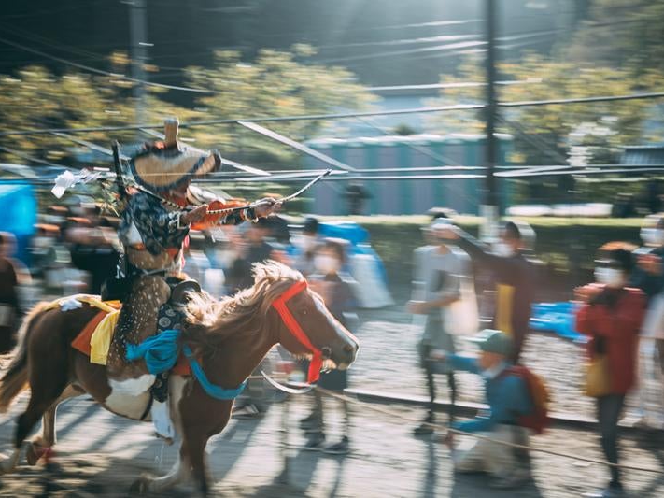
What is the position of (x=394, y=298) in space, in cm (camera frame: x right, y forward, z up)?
(97, 1441, -77)

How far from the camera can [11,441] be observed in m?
7.76

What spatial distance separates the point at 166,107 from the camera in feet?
62.1

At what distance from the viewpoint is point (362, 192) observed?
15.1 meters

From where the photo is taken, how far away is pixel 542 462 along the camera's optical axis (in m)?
7.12

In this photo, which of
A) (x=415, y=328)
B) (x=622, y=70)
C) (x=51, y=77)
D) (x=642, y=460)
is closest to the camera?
(x=642, y=460)

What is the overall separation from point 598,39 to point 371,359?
12.4 m

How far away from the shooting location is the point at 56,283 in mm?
13786

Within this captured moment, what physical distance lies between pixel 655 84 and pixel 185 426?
12.3m

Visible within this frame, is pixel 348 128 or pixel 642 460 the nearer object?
pixel 642 460

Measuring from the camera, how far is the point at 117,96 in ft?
64.7

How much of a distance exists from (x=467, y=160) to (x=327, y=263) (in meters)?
9.30

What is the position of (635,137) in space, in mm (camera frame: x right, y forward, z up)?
(4464, 13639, 1635)

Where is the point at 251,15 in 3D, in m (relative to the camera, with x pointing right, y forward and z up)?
(-2.37, 27.27, 6.88)

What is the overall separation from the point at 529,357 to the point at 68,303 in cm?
575

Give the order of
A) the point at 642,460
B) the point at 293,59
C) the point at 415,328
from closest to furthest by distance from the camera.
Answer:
the point at 642,460 < the point at 415,328 < the point at 293,59

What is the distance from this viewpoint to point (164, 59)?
26906mm

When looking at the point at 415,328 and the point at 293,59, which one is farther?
the point at 293,59

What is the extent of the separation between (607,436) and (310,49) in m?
17.0

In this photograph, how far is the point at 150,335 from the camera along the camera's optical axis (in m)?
6.01

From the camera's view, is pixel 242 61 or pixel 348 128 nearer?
pixel 348 128

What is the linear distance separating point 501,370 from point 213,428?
221cm

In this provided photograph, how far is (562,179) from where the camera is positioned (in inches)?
454
